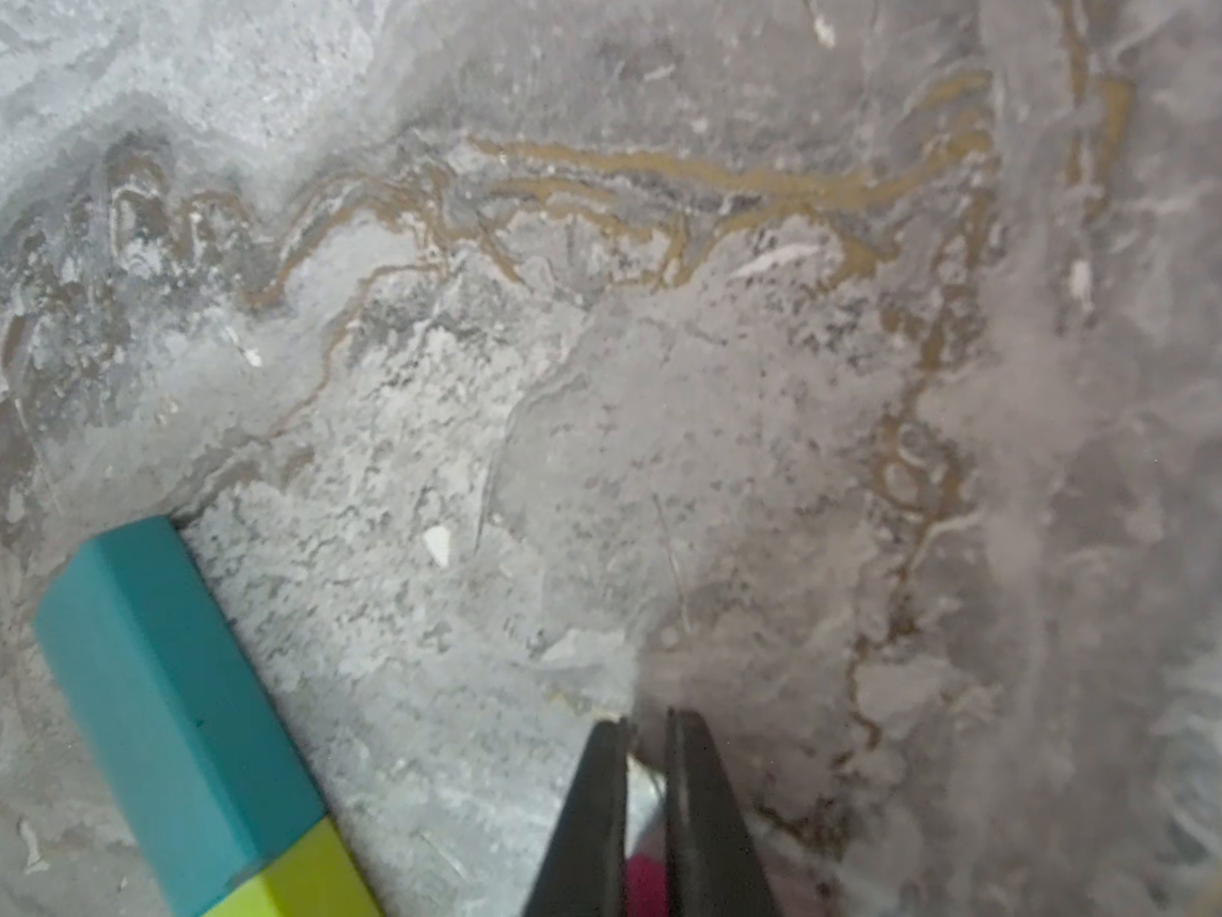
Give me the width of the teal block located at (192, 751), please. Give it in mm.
31 millimetres
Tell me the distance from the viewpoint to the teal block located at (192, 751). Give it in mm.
119 millimetres
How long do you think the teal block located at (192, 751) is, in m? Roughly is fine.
0.06 metres
